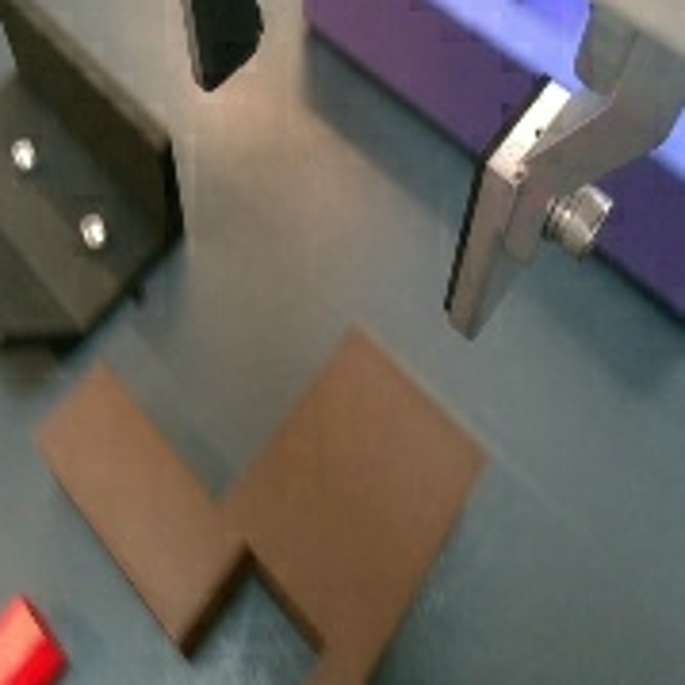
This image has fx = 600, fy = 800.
Between the surface at (x=518, y=135) and the surface at (x=365, y=28), what's closest to the camera?
A: the surface at (x=365, y=28)
B: the surface at (x=518, y=135)
B
So how far away from us is the surface at (x=44, y=602) in this picture?
A: 39.9cm
B: 20.6cm
B
What's the camera's distance to the surface at (x=415, y=342)?
A: 25.8cm
B: 65.9cm
C: 16.1cm
D: 41.2cm
A
